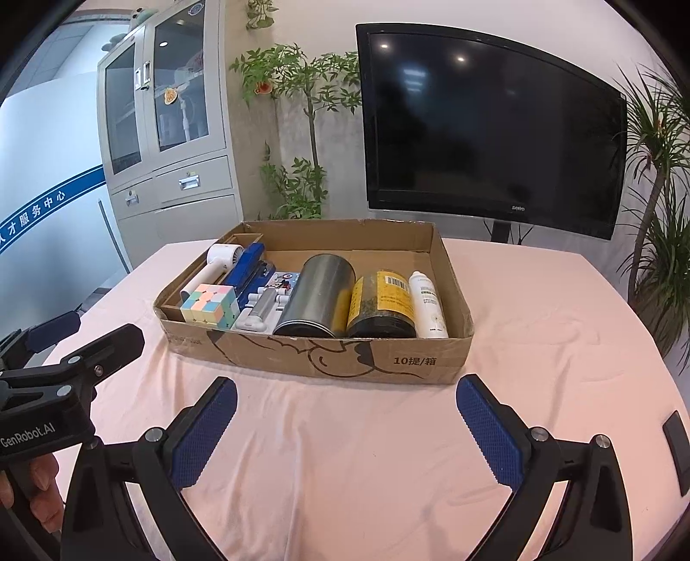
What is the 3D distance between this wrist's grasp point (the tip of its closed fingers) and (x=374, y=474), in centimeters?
17.6

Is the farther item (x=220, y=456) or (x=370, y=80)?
(x=370, y=80)

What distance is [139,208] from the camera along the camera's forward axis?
1.035 metres

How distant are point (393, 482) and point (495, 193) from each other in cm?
98.6

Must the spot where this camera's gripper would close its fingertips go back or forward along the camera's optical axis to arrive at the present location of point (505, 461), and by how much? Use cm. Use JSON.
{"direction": "back", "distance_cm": 6.8}

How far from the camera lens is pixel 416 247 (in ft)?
2.033

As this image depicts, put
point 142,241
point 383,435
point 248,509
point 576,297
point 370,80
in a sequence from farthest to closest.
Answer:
point 142,241
point 370,80
point 576,297
point 383,435
point 248,509

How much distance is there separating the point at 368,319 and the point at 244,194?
90.3cm

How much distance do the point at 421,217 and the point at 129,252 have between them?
5.361 feet

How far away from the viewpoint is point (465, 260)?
1.914 ft

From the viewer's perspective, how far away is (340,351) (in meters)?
0.302

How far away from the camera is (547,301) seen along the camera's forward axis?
436 mm

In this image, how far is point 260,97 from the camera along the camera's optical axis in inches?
35.47

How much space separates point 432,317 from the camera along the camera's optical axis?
35.2cm

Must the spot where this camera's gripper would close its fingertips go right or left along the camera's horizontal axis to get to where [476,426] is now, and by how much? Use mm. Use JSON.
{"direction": "right", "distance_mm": 49}

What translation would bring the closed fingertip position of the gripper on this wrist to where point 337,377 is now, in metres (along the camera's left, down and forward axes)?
(0.011, 0.064, 0.203)

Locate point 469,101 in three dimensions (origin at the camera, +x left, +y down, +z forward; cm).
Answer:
(-43.1, -68.1, 66.8)

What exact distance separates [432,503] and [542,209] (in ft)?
3.481

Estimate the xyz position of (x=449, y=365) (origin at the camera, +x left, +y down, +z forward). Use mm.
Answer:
(-123, 79, 292)

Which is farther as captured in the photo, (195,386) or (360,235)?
(360,235)

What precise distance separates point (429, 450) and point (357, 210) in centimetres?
121.9

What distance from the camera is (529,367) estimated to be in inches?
12.44

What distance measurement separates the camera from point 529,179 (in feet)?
2.473

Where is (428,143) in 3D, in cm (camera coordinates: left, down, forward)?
(-29.4, -54.9, 80.9)

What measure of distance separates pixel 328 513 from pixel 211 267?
1.515ft

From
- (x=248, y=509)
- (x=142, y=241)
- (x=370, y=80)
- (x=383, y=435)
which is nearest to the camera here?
(x=248, y=509)

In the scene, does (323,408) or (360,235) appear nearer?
(323,408)
